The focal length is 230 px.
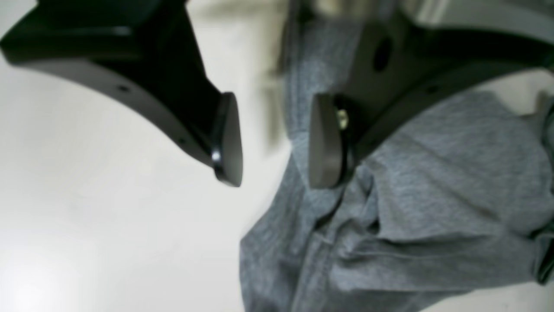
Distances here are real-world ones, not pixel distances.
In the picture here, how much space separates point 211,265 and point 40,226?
9.5 centimetres

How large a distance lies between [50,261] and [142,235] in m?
0.046

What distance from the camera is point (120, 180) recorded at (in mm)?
141

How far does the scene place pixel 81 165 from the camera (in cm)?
13.7

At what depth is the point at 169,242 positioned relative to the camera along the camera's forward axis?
0.144 meters

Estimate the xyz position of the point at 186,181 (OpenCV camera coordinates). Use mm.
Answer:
(-59, 17, 152)

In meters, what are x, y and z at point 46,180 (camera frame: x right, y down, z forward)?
(-0.129, 0.013, 0.130)

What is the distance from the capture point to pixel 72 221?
0.131 meters

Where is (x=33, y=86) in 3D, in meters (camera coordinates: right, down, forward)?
(-0.143, -0.041, 0.135)

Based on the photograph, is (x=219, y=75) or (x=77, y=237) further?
(x=219, y=75)

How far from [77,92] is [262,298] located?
17.3 cm

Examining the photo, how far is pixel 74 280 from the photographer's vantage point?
0.415 feet

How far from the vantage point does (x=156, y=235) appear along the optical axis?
14.2 cm

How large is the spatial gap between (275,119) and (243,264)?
0.105 metres

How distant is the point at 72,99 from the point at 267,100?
0.122 metres

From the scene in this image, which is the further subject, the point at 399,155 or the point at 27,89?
the point at 399,155

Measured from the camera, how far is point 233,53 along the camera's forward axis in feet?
0.572

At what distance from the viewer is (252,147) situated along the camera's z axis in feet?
0.555

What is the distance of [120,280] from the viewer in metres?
0.133
